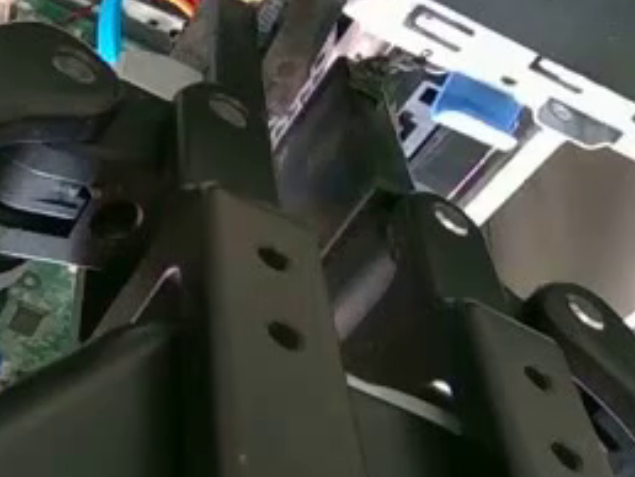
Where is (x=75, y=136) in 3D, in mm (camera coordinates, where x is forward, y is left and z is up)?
(105, 27, 11)

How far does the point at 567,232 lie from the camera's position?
30.1 centimetres

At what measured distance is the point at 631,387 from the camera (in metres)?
0.116

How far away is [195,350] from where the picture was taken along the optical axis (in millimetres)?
81

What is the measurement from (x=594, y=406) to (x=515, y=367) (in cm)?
2.3

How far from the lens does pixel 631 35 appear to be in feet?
0.533

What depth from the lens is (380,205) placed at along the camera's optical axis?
13.5 centimetres

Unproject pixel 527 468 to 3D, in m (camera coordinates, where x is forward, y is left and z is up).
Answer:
(0.086, -0.017, -0.019)

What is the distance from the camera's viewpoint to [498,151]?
21.2 cm

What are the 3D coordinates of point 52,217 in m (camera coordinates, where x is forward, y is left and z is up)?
(0.111, 0.031, 0.002)

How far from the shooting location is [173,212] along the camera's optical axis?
100 millimetres

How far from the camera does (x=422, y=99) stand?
19.9cm

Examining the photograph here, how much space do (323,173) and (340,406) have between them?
74 mm

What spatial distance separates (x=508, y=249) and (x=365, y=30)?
0.158 m

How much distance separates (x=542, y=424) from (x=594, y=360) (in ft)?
0.091

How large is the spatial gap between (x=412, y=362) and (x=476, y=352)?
1.3 cm

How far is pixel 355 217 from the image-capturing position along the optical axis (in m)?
0.137
